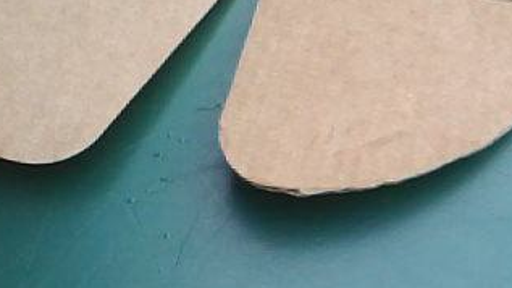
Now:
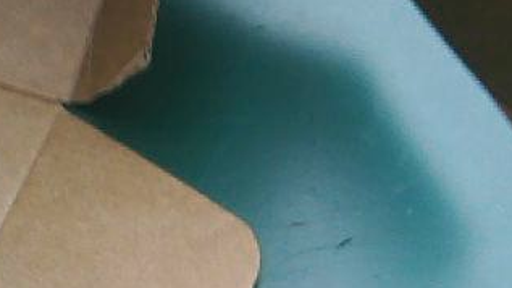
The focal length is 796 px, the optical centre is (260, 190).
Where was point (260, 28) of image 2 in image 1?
out of view
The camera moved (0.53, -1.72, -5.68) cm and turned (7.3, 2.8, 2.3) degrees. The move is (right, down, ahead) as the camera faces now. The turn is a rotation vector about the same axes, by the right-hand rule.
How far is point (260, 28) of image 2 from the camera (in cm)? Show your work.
Same point in image 1: out of view, so can't triangulate
Depth by eye: about 34.8 cm
